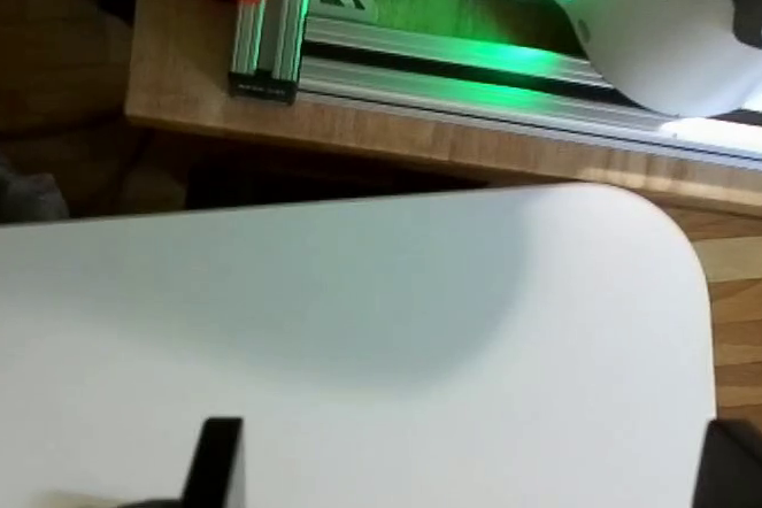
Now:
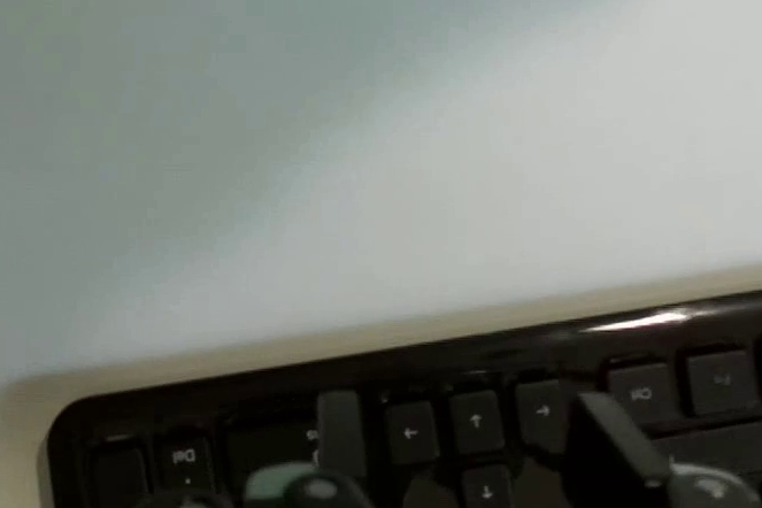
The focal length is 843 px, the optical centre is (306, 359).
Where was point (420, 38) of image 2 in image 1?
[306, 395]
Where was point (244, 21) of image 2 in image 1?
[226, 360]
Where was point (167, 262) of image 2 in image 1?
[150, 459]
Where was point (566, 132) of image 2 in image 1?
[361, 461]
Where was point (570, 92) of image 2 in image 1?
[369, 443]
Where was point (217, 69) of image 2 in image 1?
[206, 378]
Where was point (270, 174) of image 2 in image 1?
hidden
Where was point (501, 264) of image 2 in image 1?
out of view
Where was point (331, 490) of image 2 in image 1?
on the gripper
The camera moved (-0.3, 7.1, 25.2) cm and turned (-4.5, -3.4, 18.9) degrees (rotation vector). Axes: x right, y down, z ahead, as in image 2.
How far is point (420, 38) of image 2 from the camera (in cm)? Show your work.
In image 1: (306, 395)
Lens distortion: small
Corrected for the turn = (306, 395) rotated by (4.5, 3.4, -18.9) degrees = (356, 320)
Disparity in y = 320 - 38 = 282 px
Pixels from centre = 320 - 359 = -39 px
Depth = (focal length * move down - pixels from centre * move ahead) / disparity = (843 * 7.1 - (-39) * 25.2) / 282 = (5985.3 - (-982.8)) / 282 = 6968.1 / 282 = 24.7 cm
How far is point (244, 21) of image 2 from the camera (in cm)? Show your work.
In image 1: (226, 360)
Lens distortion: small
Corrected for the turn = (226, 360) rotated by (4.5, 3.4, -18.9) degrees = (269, 313)
Disparity in y = 313 - 21 = 292 px
Pixels from centre = 313 - 359 = -46 px
Depth = (focal length * move down - pixels from centre * move ahead) / disparity = (843 * 7.1 - (-46) * 25.2) / 292 = (5985.3 - (-1159.2)) / 292 = 7144.5 / 292 = 24.5 cm
